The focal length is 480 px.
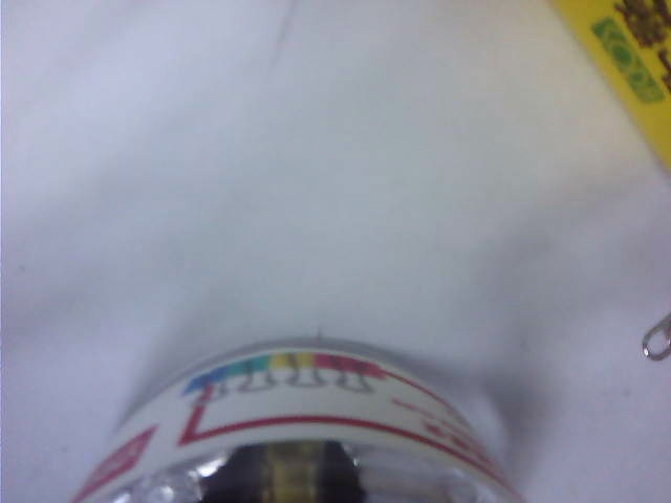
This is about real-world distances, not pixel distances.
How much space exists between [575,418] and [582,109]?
0.07 meters

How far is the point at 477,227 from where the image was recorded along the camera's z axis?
0.363 ft

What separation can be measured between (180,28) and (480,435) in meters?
0.11

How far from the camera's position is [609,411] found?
4.74 inches

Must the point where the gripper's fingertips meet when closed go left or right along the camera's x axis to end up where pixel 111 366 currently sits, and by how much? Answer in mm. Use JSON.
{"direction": "left", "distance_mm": 42}

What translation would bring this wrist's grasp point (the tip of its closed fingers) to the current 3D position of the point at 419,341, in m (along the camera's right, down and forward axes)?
(0.027, -0.016, 0.017)

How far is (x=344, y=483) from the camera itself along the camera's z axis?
0.262 feet

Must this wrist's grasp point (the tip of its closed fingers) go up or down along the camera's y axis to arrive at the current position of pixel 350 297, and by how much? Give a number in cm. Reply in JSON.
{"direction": "up", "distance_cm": 2.6}

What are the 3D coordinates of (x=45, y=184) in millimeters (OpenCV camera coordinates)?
(-62, -14, 100)

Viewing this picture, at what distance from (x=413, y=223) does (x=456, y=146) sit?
20mm

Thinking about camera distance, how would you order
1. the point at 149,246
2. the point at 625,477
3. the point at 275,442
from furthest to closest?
1. the point at 625,477
2. the point at 149,246
3. the point at 275,442

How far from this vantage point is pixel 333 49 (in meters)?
0.10

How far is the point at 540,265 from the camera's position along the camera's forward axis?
0.11 m

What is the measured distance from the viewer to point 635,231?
0.12m

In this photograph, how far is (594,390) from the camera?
4.69 inches

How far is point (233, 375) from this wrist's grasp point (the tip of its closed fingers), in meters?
0.02

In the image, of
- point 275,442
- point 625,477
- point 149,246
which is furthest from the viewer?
point 625,477

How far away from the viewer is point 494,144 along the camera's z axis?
0.11 meters

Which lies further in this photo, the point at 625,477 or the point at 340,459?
the point at 625,477

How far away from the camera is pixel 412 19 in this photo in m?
0.10

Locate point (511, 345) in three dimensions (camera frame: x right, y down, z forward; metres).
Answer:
(0.041, 0.023, 0.115)

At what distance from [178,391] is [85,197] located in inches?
1.78

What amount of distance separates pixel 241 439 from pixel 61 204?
62 millimetres

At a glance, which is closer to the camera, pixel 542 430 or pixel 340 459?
pixel 340 459

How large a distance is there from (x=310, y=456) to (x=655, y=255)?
95 millimetres

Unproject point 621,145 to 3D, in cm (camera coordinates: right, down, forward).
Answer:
(6.5, -2.5, 11.2)
